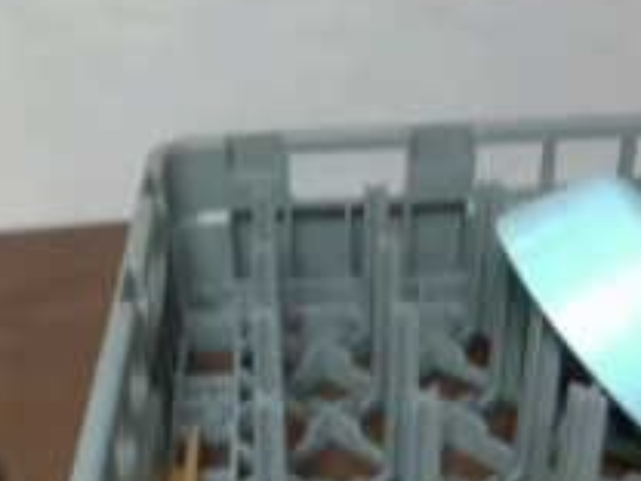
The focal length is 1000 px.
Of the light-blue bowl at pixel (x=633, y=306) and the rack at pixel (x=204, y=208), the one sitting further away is the rack.
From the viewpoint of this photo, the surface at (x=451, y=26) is 61.8 cm away.
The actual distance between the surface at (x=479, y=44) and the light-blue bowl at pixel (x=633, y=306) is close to 28.6 cm.
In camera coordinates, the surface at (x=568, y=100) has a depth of 65.0 cm.
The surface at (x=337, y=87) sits 62.1 cm from the camera.
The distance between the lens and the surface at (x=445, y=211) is 54.4 cm.
